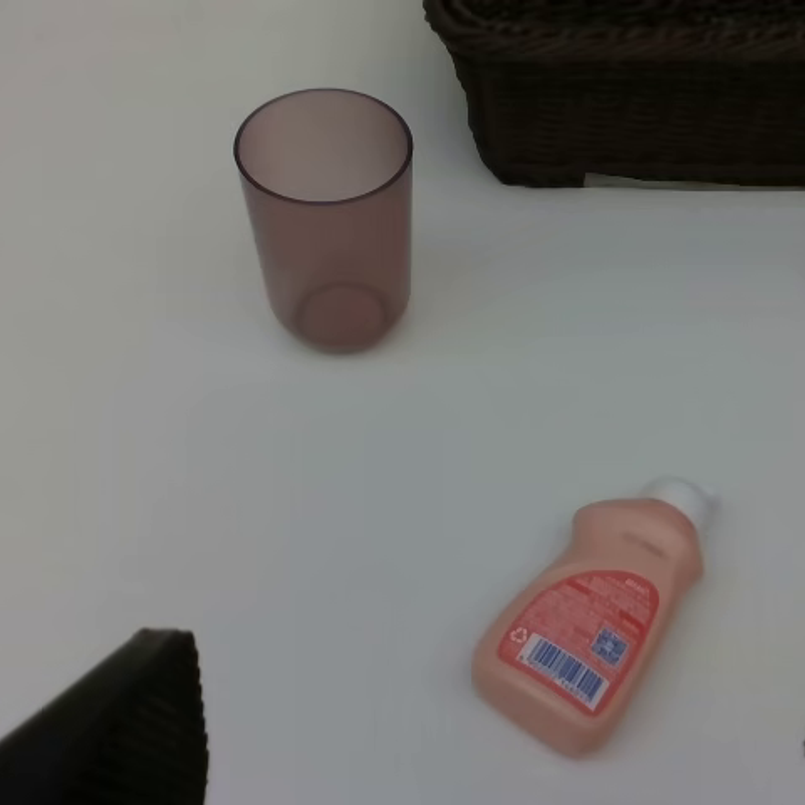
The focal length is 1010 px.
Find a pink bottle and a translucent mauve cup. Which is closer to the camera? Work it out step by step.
Pink bottle: at (562, 661), depth ≈ 35.3 cm
Translucent mauve cup: at (324, 155), depth ≈ 43.7 cm
Compare the depths: 35.3 < 43.7
Answer: pink bottle
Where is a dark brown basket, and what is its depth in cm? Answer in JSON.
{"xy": [800, 93], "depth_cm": 47.3}
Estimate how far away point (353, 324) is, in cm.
44.8
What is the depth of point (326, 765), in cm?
35.9
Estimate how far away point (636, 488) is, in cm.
43.1
